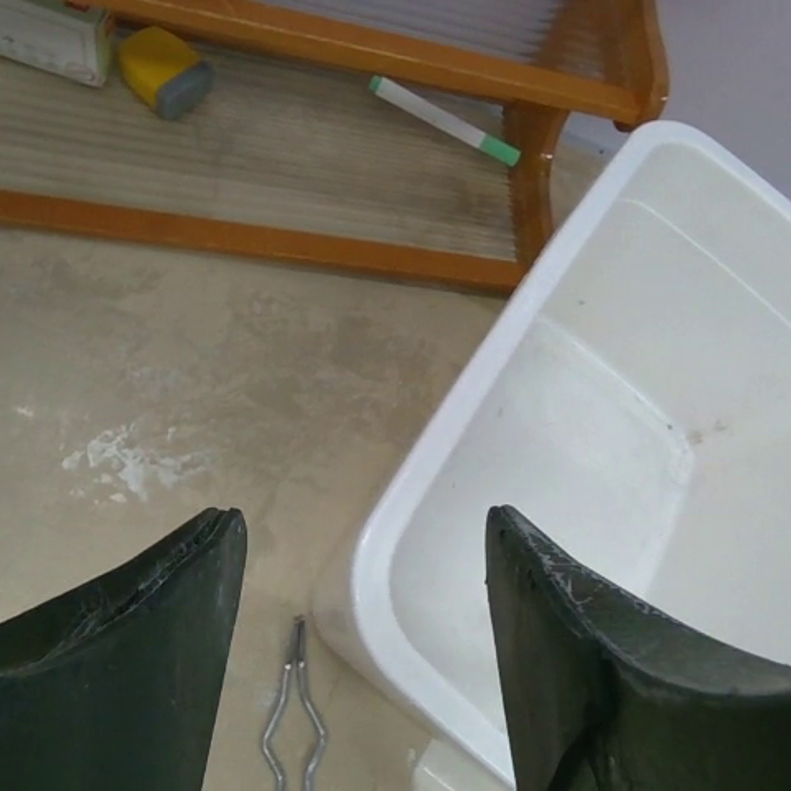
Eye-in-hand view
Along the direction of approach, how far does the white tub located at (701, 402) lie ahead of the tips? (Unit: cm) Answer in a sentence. The forward offset of the white tub located at (701, 402) from the gripper's fingertips along the gripper's pointing direction is 26.3cm.
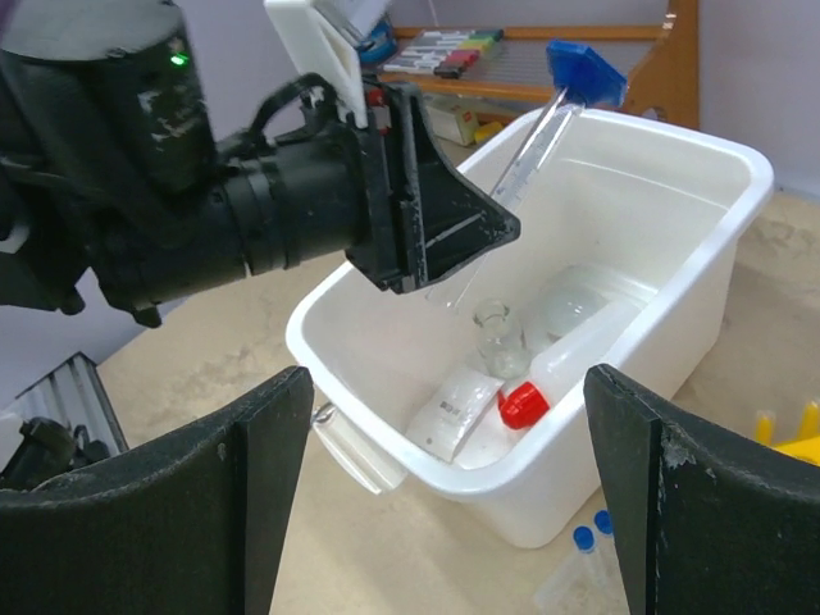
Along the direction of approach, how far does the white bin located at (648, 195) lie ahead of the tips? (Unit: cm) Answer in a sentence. The forward offset of the white bin located at (648, 195) from the gripper's fingertips along the gripper's pointing direction is 30.2cm.
